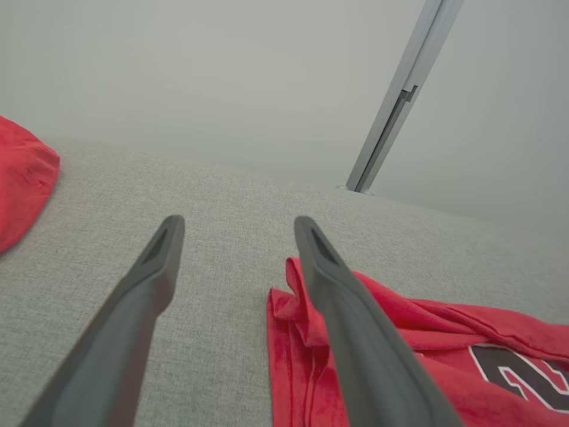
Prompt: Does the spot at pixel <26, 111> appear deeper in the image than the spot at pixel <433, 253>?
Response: Yep

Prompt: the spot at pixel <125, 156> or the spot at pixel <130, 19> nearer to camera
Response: spot at pixel <125, 156>

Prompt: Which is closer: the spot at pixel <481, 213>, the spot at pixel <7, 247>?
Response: spot at pixel <7, 247>

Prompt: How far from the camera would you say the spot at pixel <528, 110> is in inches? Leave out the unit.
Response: 26.7

